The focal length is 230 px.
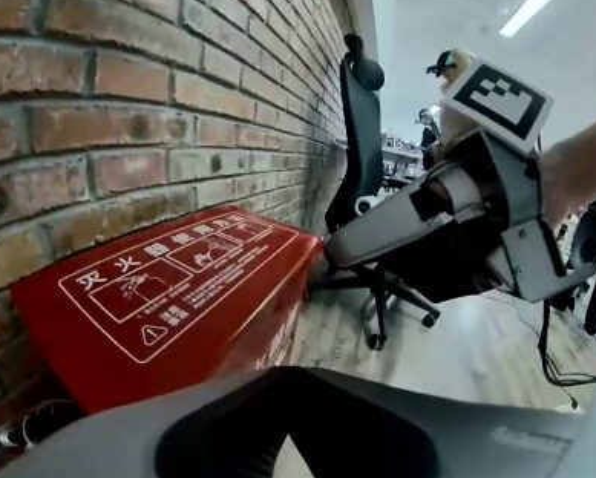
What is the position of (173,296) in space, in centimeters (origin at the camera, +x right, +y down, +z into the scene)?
(-10.4, 4.8, 17.3)

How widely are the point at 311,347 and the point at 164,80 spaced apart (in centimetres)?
87.3

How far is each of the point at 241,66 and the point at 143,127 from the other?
26.3cm

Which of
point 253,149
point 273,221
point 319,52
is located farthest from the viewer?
point 319,52

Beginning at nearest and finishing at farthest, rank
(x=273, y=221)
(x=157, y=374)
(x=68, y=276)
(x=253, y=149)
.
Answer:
(x=157, y=374), (x=68, y=276), (x=273, y=221), (x=253, y=149)

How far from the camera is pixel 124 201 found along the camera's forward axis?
25.6cm

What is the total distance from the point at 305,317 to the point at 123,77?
95.5 centimetres

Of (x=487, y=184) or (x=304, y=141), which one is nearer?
(x=487, y=184)

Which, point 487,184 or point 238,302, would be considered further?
point 238,302

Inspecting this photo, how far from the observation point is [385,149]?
4.002ft

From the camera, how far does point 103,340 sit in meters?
0.115

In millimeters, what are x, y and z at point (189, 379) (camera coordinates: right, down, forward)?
(-65, 85, 116)

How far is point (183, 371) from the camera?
119 mm

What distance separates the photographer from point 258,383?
0.085 meters

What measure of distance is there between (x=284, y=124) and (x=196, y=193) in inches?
15.64

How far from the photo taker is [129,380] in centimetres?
10.2

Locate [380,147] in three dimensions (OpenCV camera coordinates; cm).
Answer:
(41.7, -46.0, 110.7)

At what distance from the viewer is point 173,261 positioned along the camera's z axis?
0.708 feet

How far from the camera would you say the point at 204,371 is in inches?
4.91

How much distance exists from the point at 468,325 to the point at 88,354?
1491 millimetres

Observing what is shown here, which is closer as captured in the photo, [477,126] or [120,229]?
[477,126]

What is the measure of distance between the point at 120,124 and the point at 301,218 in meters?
0.889

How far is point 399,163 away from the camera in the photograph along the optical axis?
4.130 feet
